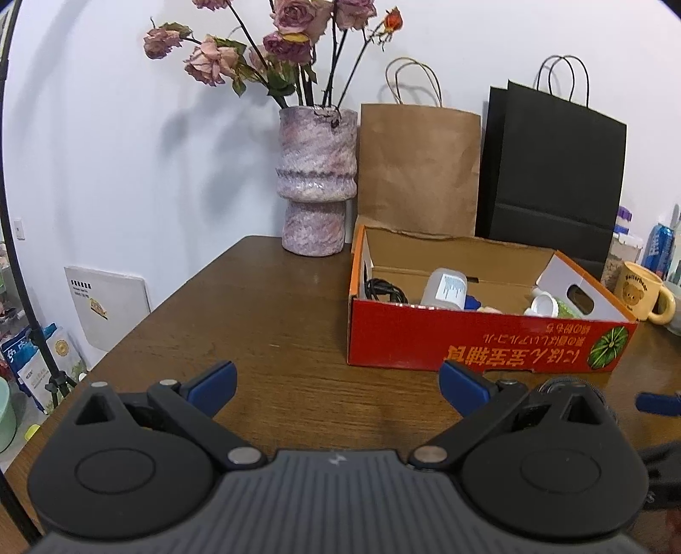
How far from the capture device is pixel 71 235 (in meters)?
0.745

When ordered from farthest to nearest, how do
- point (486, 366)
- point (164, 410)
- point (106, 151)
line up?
point (106, 151), point (486, 366), point (164, 410)

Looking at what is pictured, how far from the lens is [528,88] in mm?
357

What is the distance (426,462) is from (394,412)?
19.1 centimetres

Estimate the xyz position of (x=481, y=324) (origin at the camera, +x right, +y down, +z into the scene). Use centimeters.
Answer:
(12.0, 3.4, 24.8)

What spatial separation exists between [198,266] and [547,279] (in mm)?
729

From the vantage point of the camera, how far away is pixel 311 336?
1.070 feet

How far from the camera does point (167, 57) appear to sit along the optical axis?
496mm

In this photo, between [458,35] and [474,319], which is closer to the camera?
[474,319]

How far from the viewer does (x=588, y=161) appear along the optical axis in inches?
14.65

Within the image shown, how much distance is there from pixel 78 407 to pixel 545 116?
58.2 cm

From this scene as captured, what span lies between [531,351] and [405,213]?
321 millimetres

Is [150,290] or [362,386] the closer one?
[362,386]

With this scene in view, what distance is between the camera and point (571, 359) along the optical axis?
0.259 metres

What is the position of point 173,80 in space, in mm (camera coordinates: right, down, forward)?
(-363, -448, 522)

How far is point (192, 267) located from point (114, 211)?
0.970 ft

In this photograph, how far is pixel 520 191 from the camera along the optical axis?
42.2 centimetres

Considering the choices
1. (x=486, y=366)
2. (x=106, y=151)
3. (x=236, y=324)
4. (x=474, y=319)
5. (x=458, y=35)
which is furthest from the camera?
(x=106, y=151)

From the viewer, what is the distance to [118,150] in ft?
1.993

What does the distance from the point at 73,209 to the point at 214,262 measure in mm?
678

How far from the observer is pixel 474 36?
40.9cm

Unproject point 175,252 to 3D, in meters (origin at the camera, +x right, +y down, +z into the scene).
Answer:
(-0.401, -0.079, 0.703)

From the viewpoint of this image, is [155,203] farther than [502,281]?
Yes
